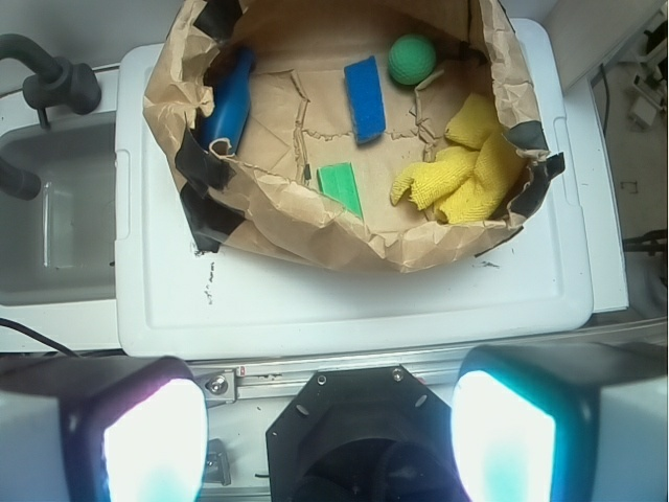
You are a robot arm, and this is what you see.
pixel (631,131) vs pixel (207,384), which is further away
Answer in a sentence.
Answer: When pixel (631,131) and pixel (207,384) are compared by camera distance, the farther is pixel (631,131).
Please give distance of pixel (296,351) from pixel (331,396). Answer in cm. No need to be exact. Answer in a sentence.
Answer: The direct distance between pixel (296,351) and pixel (331,396) works out to 5 centimeters.
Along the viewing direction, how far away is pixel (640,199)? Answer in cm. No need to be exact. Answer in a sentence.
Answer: The depth at pixel (640,199) is 97 centimeters.
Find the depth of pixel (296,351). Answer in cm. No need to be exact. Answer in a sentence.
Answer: The distance from the camera to pixel (296,351) is 28 centimeters.
